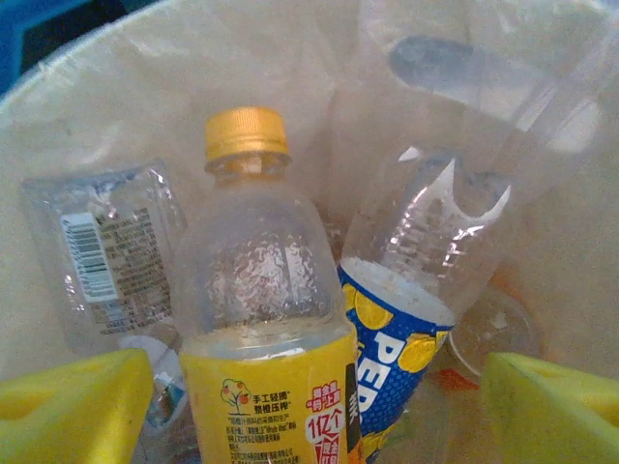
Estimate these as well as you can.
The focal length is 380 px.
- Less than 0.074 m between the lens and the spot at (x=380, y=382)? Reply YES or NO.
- NO
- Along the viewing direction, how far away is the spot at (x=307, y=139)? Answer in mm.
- About 203 mm from the camera.
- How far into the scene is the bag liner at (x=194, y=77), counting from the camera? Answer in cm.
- Its depth is about 15.4 cm.
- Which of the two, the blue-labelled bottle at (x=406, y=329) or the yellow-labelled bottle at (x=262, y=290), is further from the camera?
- Probably the blue-labelled bottle.
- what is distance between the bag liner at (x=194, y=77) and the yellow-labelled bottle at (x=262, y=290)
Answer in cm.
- Approximately 9.7 cm.
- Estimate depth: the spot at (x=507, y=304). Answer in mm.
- The camera is 216 mm from the spot at (x=507, y=304).
